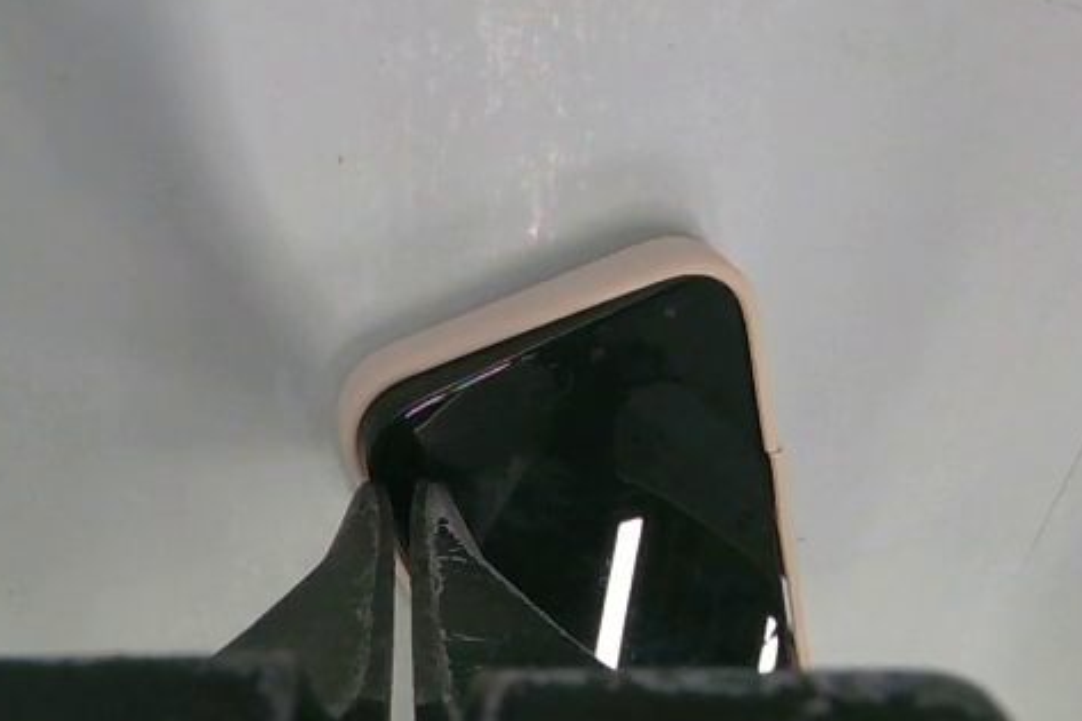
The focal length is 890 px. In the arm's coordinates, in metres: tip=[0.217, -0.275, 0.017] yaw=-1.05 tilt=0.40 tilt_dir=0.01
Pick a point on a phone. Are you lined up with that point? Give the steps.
Phone: at (607, 426)
Where the gripper would land: (400, 478)
Offset right in the image ~ 0.037 m
Offset up in the image ~ 0.004 m
Image right, in the arm's axes = (cos(yaw), sin(yaw)) = (cos(-1.05), sin(-1.05)) = (0.498, -0.867)
Image up, in the arm's axes = (-sin(yaw), cos(yaw)) = (0.867, 0.498)
Move = offset right * image right + offset up * image up = 0.037 * (0.498, -0.867) + 0.004 * (0.867, 0.498) = (0.022, -0.030) m
Goal = tip + move = (0.217, -0.275) + (0.022, -0.030) = (0.239, -0.305) m
Length of the move = sqrt(0.022**2 + (-0.030)**2) = 0.037 m
Lined up (within 0.02 m)? 0.037 >= 0.02, so no
